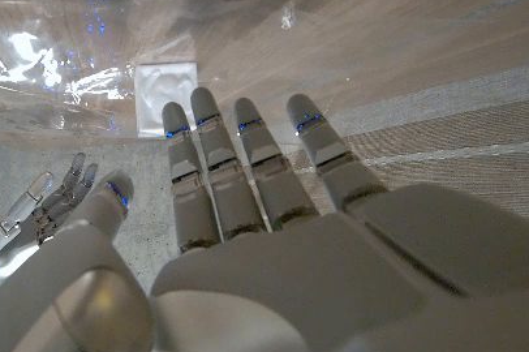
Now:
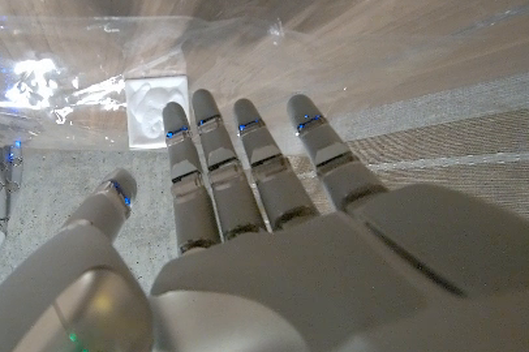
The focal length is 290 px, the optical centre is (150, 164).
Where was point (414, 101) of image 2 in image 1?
[412, 95]
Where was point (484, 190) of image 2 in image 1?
[479, 182]
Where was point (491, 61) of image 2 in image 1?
[489, 53]
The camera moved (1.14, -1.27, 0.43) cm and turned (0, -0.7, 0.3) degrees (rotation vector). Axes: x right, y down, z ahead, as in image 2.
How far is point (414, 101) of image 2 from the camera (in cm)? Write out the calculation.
Same point in image 1: (412, 95)
Lens distortion: small, but non-square pixels can throw off triangulation
Estimated depth ≈ 47.1 cm
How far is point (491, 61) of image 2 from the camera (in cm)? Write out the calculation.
Same point in image 1: (489, 53)
Lens distortion: small, but non-square pixels can throw off triangulation
Estimated depth ≈ 28.9 cm
